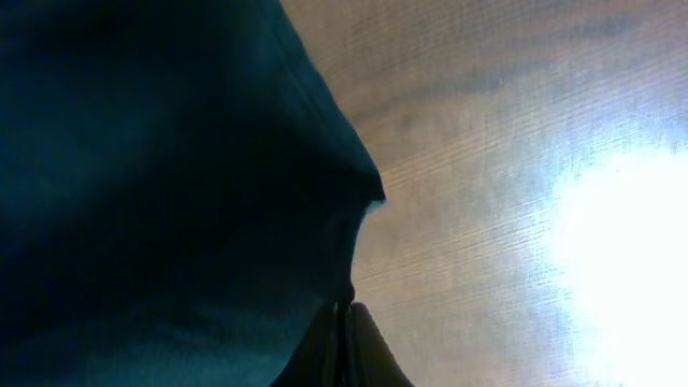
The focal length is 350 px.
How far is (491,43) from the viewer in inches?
6.20

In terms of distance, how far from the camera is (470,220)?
0.188 meters

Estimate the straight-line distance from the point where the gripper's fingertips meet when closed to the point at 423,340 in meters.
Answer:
0.147

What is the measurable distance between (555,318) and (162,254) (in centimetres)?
23.8

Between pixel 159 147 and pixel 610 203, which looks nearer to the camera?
pixel 610 203

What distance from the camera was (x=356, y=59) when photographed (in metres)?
0.170

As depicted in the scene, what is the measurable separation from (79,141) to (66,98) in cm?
2.5

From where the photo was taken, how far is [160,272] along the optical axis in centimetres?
22.2

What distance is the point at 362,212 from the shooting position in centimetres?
19.7

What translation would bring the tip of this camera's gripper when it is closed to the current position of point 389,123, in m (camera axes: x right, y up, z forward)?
(0.025, 0.070, 0.083)

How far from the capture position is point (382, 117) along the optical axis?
0.583 ft

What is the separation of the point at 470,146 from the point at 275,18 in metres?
0.115

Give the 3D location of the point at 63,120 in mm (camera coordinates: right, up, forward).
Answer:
(-161, 42, 201)

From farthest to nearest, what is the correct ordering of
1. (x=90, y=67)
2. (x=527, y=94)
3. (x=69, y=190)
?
1. (x=69, y=190)
2. (x=90, y=67)
3. (x=527, y=94)

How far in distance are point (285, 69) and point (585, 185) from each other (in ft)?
0.527

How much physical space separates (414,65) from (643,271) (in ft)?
0.525

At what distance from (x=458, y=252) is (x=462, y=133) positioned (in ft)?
0.218

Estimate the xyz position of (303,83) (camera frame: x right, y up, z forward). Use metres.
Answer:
(-0.019, 0.056, 0.179)

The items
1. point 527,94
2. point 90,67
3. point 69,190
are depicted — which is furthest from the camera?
point 69,190

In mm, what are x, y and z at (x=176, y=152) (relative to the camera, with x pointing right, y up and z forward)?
(-94, 23, 199)

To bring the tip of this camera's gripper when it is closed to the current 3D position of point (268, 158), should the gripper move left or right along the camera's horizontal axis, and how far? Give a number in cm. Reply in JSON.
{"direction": "left", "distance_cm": 4.0}

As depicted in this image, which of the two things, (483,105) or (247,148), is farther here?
(247,148)

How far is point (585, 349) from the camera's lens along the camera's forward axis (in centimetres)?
20.1

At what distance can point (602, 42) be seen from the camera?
0.150 m

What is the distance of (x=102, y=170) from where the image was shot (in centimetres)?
21.0

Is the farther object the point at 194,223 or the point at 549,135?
the point at 194,223

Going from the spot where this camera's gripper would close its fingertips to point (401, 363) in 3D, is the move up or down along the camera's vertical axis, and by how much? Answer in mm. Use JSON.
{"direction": "down", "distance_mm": 78}
